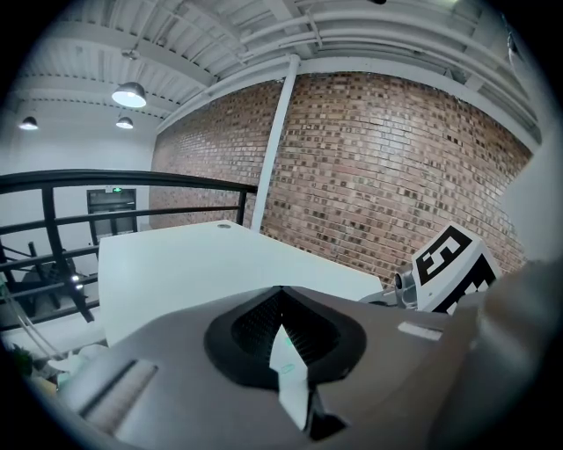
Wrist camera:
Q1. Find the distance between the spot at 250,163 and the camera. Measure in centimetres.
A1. Close to 143.8 cm.

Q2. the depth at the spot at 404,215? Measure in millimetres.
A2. That's 830 mm.

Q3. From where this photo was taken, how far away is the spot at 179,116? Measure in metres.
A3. 2.292 m or so.

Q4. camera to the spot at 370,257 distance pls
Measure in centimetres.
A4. Its depth is about 98.2 cm.

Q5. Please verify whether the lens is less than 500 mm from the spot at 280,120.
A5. No

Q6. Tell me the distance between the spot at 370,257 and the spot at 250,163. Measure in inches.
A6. Close to 61.1 in.

